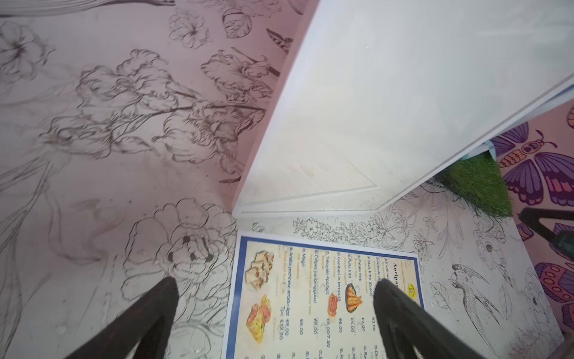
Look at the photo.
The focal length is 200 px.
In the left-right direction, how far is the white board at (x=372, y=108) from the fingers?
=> Roughly 2.6 inches right for the white board at (x=372, y=108).
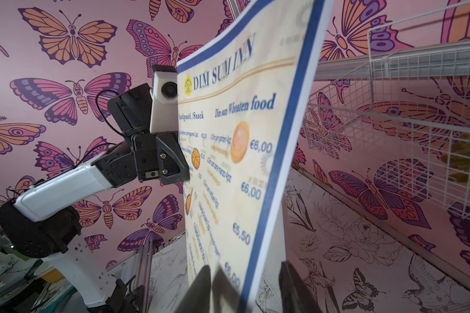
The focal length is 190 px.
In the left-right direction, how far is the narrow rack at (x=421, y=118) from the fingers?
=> Roughly 11.9 inches right for the narrow rack at (x=421, y=118).
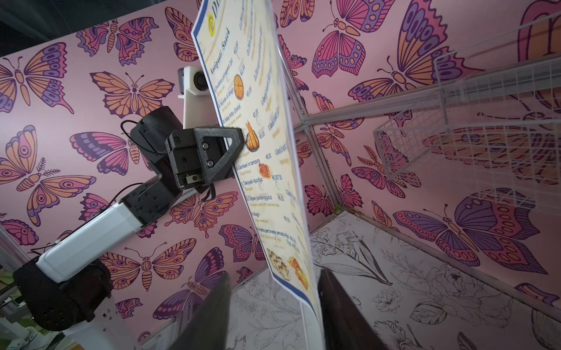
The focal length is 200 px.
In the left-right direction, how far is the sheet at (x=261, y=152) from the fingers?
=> Roughly 0.6 inches left for the sheet at (x=261, y=152).
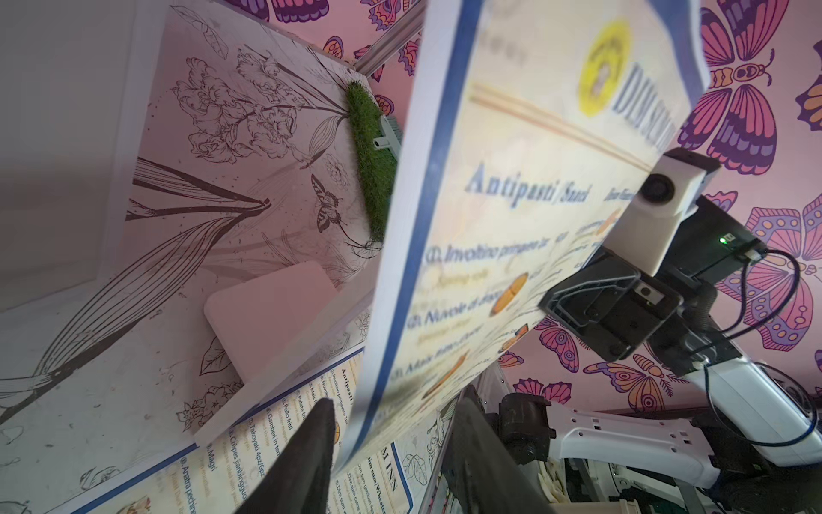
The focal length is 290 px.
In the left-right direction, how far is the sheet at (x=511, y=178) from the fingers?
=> Roughly 0.9 inches right for the sheet at (x=511, y=178).
